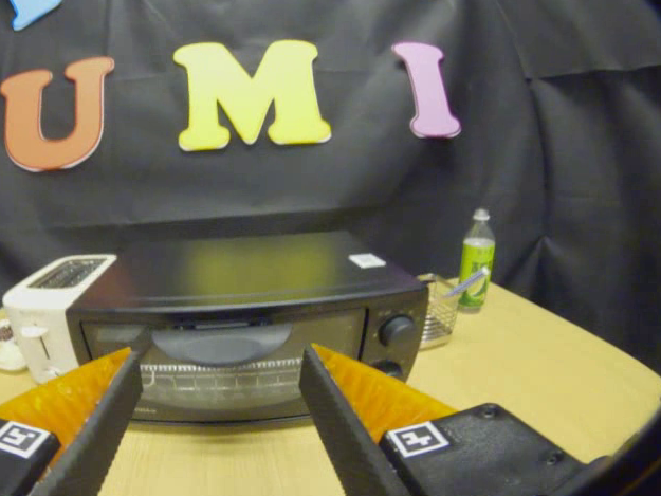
Question: Let me check the distance from the point at 510,205 to the point at 178,472. In mm, please. Digits only.
Answer: 1128

Question: Is it the point at 238,15 or the point at 178,472 that's closer to the camera?
Answer: point at 178,472

Question: Could you work out the distance between the point at 200,319 and the point at 238,15? In mm, please. Digits only.
Answer: 898

